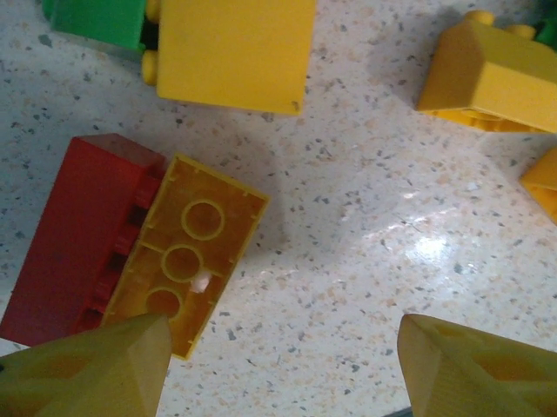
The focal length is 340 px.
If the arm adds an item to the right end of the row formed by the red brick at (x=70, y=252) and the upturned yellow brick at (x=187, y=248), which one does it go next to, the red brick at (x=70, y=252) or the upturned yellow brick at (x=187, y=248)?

the upturned yellow brick

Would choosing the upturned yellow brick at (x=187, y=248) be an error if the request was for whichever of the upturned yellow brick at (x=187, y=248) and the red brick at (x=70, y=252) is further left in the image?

yes

